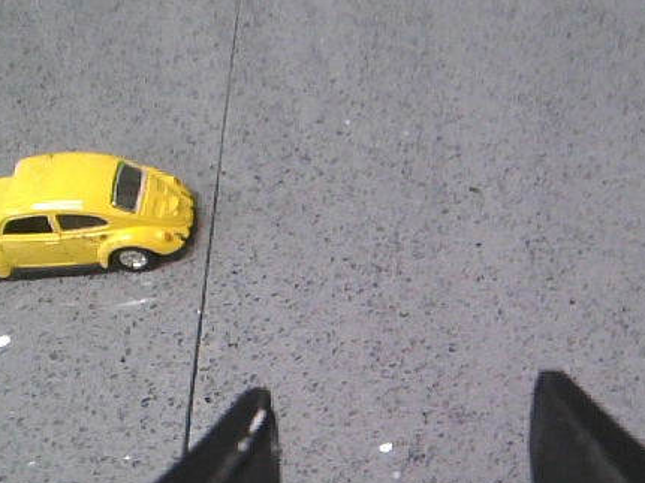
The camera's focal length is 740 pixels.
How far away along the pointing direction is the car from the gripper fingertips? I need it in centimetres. Around 18.7 cm forward.
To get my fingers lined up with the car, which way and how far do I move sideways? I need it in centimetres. I'd say 13.7 cm left.
